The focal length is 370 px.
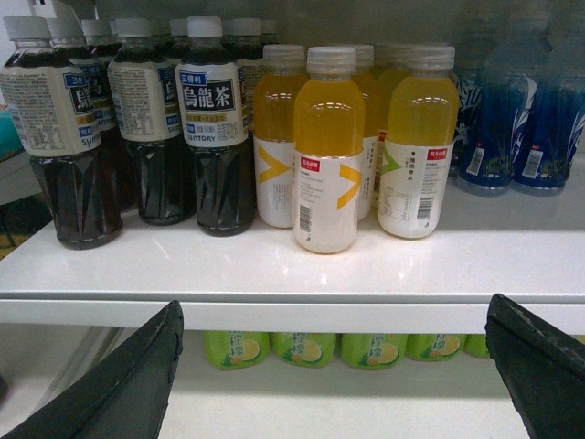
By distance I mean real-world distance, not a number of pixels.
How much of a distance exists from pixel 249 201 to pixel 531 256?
0.292m

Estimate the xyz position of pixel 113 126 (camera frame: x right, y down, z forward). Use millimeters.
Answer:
(-196, -107, 385)

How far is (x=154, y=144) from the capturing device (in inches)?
14.56

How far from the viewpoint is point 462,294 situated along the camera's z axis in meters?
0.316

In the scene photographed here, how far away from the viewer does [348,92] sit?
301mm

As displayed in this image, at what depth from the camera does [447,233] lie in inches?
15.63

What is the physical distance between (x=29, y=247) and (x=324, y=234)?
0.988 feet

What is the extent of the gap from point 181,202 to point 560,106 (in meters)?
0.470

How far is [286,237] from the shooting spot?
1.283ft

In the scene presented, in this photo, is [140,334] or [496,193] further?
[496,193]

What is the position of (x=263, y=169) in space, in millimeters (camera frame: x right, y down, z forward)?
(-36, -59, 375)

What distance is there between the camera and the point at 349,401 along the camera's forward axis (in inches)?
19.94

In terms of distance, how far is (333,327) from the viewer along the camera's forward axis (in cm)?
32.0

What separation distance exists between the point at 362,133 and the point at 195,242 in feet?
0.661

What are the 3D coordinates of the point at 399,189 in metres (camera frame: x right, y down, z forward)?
(0.100, -0.038, 0.365)

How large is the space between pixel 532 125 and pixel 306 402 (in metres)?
0.477

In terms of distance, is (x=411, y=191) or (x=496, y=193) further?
(x=496, y=193)

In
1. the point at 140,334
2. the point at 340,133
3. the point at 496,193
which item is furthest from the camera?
the point at 496,193

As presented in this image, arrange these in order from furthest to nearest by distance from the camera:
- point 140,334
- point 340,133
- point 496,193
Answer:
point 496,193, point 340,133, point 140,334

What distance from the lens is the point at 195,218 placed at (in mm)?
432

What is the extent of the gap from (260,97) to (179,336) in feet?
0.974

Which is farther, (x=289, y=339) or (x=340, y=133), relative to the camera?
(x=289, y=339)

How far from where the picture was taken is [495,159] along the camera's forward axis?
1.519ft
